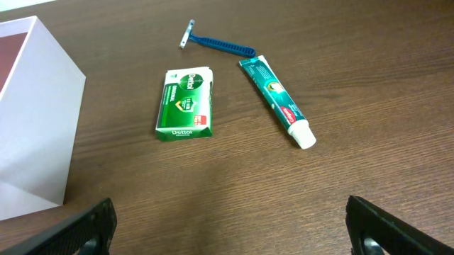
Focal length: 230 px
Input: Which way would you flick the toothpaste tube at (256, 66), right or left from the camera's view, to shrink its gap to the green packet at (183, 124)?
Output: Left.
Input: A sideways reach starts at the green packet at (183, 124) and ends at the toothpaste tube. Which image direction is that, right or left?
Output: Right.
